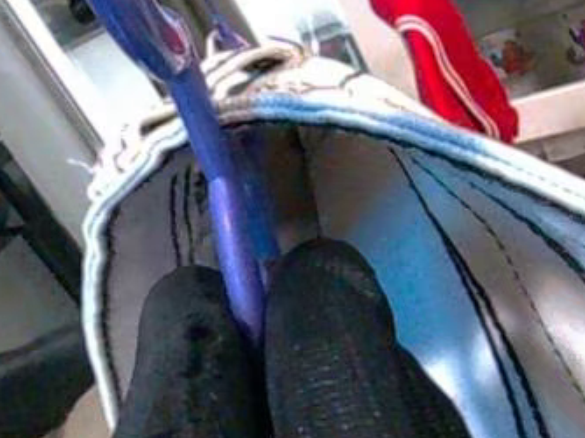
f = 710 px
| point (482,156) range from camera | 0.081 metres |
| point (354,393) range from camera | 0.063 metres |
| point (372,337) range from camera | 0.070 metres |
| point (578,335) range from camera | 0.100 metres |
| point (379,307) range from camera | 0.077 metres |
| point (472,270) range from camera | 0.116 metres |
